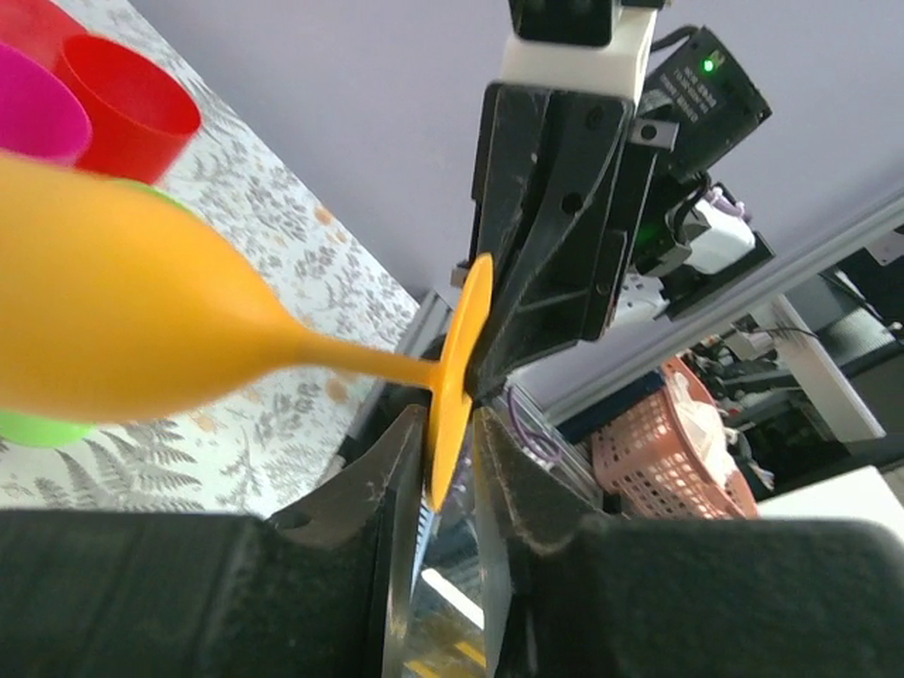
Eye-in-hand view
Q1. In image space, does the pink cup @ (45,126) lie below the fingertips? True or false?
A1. false

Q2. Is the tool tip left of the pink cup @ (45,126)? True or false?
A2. false

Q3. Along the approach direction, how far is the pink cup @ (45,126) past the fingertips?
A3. approx. 208 mm

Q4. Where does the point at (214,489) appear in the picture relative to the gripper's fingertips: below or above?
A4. below

